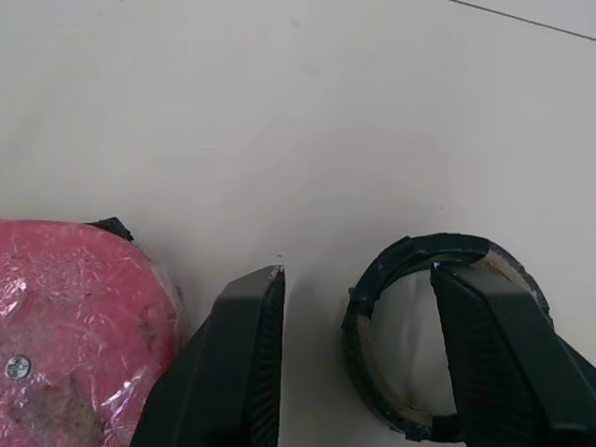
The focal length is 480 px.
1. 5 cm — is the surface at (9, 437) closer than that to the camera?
Nope
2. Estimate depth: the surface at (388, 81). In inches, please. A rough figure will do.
6 in
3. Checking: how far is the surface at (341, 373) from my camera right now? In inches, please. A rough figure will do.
4 in
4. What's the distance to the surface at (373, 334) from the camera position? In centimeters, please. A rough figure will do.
11 cm
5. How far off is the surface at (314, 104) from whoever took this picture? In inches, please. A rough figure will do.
6 in
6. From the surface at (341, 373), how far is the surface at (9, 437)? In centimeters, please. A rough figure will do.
7 cm
